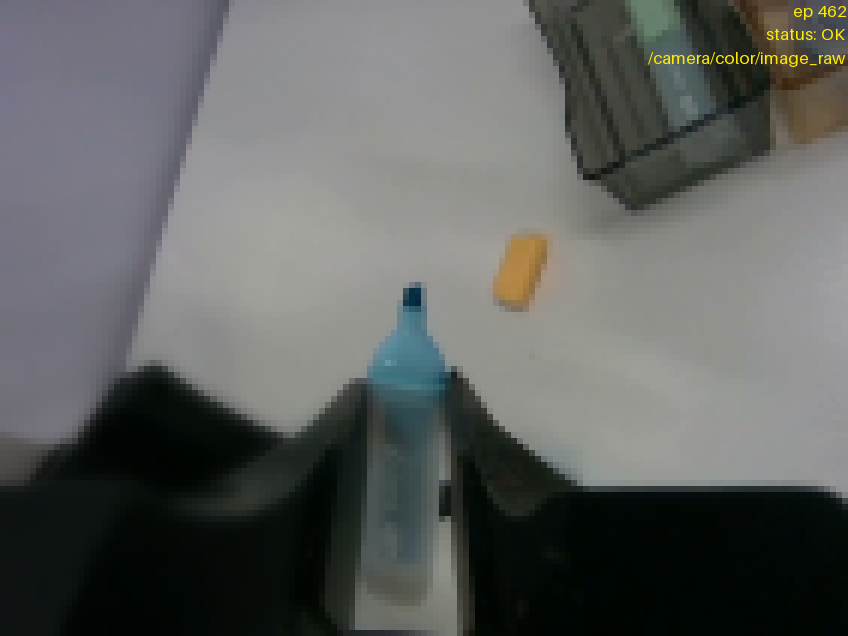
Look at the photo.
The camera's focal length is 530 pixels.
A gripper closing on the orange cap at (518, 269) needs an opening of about 2.5 cm.
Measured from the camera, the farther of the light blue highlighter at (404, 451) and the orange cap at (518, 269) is the orange cap.
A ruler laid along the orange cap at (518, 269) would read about 4.6 cm.
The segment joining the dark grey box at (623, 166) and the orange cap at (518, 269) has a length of 9.2 cm.
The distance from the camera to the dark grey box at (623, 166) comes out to 23.5 cm.
